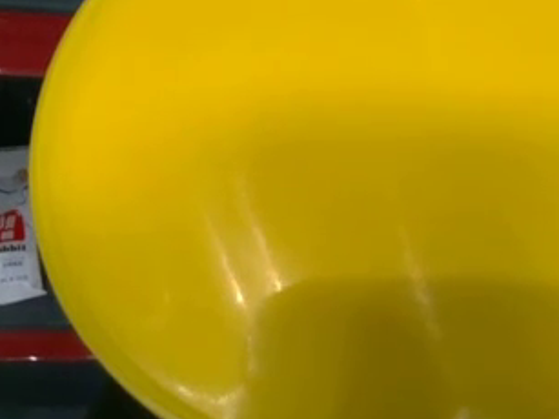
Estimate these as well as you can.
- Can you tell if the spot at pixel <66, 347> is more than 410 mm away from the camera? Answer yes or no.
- Yes
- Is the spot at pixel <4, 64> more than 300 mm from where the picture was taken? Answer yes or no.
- Yes
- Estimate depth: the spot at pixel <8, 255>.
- 721 mm
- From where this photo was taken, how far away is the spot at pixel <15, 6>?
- 395 mm
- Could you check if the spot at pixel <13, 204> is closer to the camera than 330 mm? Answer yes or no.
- No
